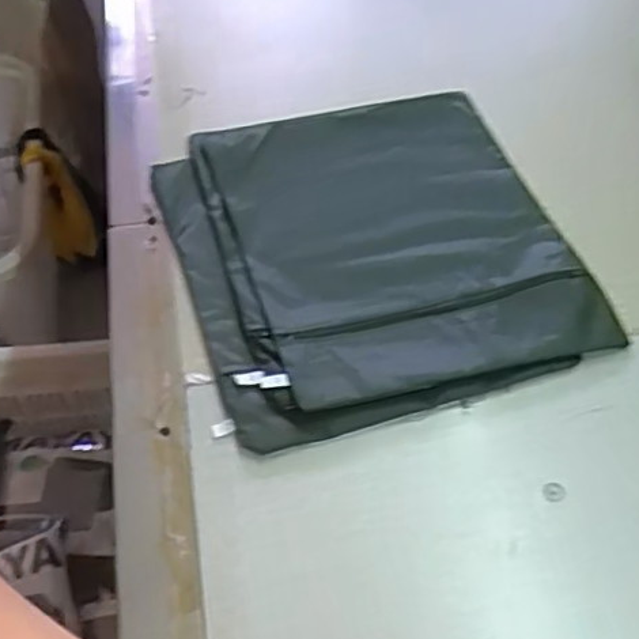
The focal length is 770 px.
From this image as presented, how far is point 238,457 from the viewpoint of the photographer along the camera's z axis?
51.4 centimetres

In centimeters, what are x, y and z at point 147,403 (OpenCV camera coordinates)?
(-12.0, 5.8, 53.7)

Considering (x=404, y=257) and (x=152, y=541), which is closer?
(x=152, y=541)

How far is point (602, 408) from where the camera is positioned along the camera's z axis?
55.3 centimetres

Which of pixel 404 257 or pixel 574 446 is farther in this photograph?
pixel 404 257

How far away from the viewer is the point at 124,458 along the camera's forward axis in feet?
1.693

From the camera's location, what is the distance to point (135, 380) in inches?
21.51

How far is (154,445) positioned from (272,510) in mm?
94

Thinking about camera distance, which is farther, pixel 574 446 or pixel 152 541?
pixel 574 446

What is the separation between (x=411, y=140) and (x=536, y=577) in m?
0.425

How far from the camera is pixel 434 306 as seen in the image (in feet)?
1.968

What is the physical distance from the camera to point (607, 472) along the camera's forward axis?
20.58 inches

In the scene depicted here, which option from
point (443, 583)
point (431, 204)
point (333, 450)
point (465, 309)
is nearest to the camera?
point (443, 583)

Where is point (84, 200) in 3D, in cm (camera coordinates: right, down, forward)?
(-41.6, -21.1, 138.4)

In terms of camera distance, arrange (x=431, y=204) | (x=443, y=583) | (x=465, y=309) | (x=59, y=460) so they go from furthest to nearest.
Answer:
(x=59, y=460)
(x=431, y=204)
(x=465, y=309)
(x=443, y=583)

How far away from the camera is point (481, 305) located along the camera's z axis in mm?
602

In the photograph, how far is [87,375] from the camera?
3.602ft

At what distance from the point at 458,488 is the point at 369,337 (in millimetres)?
134

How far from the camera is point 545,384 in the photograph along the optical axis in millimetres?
562

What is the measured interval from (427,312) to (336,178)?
172 millimetres

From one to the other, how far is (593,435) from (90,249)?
3.744 feet

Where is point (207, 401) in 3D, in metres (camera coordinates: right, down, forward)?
(-0.079, 0.058, 0.543)

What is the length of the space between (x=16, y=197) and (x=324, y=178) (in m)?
1.142
